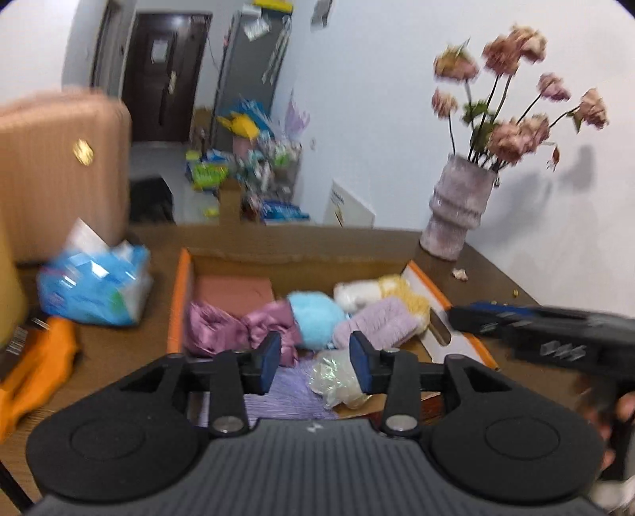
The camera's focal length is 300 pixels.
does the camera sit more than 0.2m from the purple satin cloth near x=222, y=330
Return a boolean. True
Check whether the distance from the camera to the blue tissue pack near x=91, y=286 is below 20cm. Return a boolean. False
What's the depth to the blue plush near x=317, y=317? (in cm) 34.0cm.
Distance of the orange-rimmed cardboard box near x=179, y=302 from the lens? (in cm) 26.1cm.
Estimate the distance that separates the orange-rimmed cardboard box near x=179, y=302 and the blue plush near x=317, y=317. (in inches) 6.1in.
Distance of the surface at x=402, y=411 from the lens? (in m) 0.065m.
